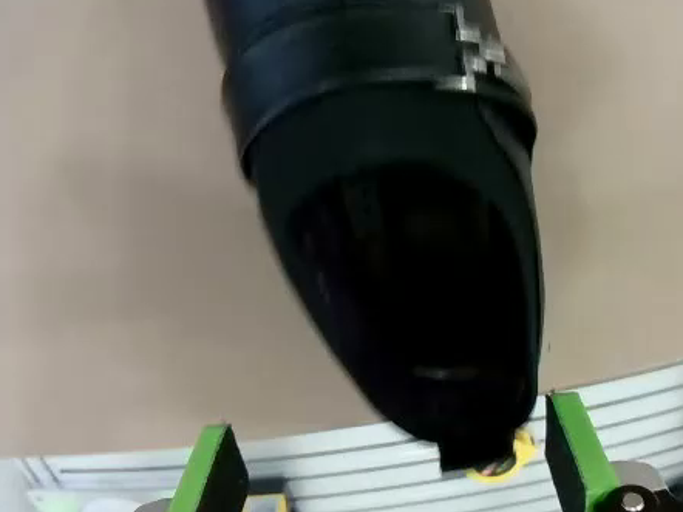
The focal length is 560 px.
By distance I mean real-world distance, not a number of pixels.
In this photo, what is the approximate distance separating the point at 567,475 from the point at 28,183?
9.47 inches

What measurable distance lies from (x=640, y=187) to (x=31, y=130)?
10.60 inches

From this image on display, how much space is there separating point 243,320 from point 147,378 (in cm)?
6.7

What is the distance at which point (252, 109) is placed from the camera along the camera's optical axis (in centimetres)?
13.2

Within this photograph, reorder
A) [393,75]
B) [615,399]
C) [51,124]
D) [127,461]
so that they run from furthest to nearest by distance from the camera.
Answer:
[127,461], [615,399], [51,124], [393,75]

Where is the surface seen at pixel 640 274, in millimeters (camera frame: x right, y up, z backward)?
(143, -9, -242)

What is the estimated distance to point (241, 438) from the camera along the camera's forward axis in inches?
11.56

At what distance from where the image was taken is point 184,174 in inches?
8.89

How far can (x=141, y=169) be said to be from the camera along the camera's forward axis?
0.739 ft

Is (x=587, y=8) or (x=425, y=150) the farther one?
(x=587, y=8)

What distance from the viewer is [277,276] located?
24.7 centimetres

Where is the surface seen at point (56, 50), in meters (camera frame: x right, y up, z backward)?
(-0.119, 0.085, -0.202)

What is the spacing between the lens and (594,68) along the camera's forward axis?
0.20 metres

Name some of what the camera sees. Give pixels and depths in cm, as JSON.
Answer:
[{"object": "shoe", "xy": [380, 192], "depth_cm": 12.9}]

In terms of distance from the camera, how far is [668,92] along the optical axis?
0.663 ft

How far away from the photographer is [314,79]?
125 mm

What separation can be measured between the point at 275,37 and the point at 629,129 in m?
0.16

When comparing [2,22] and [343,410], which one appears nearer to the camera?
[2,22]
